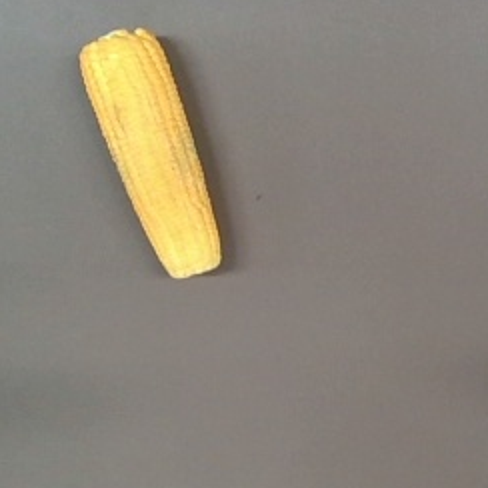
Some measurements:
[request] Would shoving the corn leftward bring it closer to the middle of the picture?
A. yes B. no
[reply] B. no
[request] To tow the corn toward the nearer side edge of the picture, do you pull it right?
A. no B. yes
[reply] A. no
